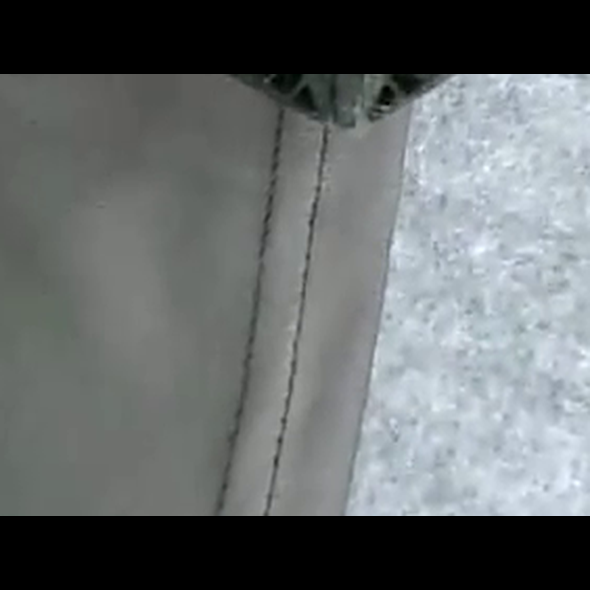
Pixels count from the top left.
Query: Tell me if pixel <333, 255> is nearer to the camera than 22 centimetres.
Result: yes
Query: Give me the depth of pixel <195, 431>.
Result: around 13.1 centimetres
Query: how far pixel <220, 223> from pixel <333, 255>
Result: around 1.6 centimetres
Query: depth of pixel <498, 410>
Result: around 13.8 centimetres
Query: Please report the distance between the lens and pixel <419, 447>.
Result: around 13.8 centimetres
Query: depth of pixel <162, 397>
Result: around 13.2 centimetres
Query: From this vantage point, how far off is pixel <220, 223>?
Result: around 13.2 centimetres
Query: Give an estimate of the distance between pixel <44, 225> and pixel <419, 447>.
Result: around 6.2 centimetres
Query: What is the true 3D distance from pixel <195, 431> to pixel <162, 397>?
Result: around 0.7 centimetres
